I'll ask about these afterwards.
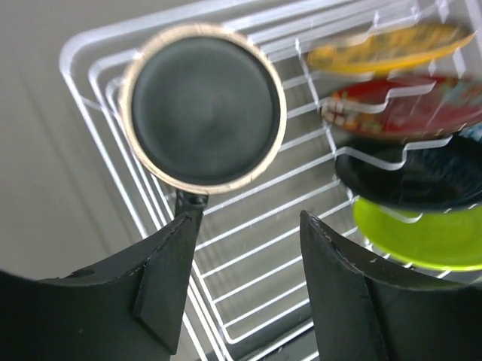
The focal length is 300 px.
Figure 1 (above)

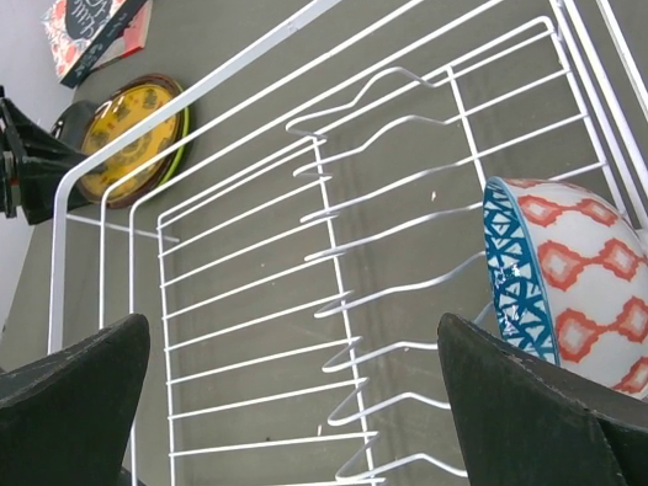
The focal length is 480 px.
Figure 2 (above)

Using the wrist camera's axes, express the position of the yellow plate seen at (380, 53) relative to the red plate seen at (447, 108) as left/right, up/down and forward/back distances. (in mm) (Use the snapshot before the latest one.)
47 to the left; 60 up; 26 forward
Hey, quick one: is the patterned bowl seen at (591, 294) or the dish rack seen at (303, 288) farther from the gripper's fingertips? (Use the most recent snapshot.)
dish rack
